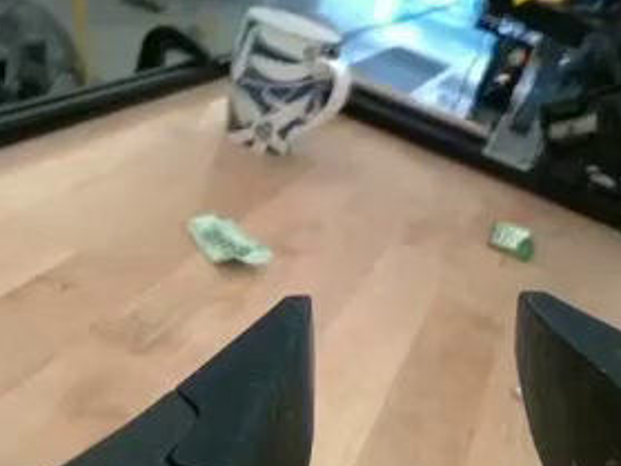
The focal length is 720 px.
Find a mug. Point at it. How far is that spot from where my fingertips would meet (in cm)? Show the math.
Where the fingertips would meet: at (410, 317), depth ≈ 11.0 cm
Mug: at (290, 81), depth ≈ 58.1 cm
Forward = object depth − fingertip depth = 58.1 − 11.0 = 47.1 cm
Right of the fingertips ≈ -5.3 cm
Down from the fingertips ≈ -10.7 cm
Total distance = √(forward² + right² + down²) = √(47.1² + (-5.3)² + (-10.7)²) = 48.6 cm
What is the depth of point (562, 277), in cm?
57.9
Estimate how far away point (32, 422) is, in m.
0.288
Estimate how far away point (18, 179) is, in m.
0.453
